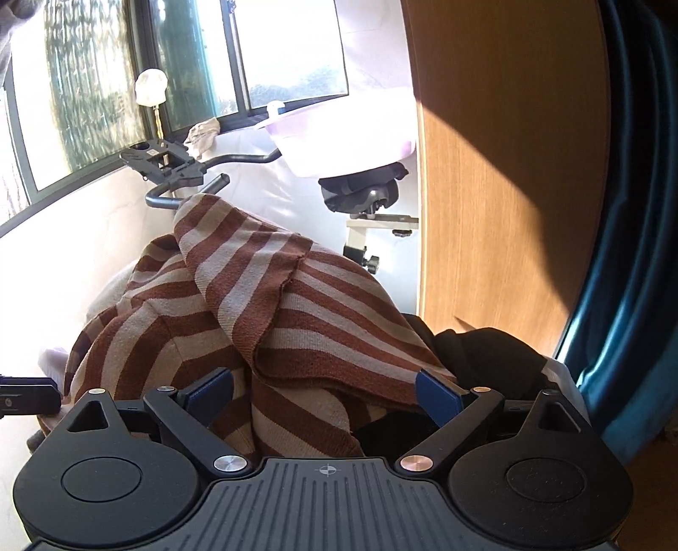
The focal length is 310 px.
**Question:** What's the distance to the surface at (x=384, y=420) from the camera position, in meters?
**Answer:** 0.19 meters

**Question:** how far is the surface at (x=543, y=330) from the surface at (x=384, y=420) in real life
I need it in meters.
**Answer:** 0.50 meters

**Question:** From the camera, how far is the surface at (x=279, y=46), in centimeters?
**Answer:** 96 centimeters

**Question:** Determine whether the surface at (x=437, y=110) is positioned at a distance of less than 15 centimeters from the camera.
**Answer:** No

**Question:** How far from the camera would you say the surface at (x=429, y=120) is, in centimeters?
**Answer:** 38 centimeters

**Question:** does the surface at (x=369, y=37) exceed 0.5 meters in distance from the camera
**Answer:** Yes

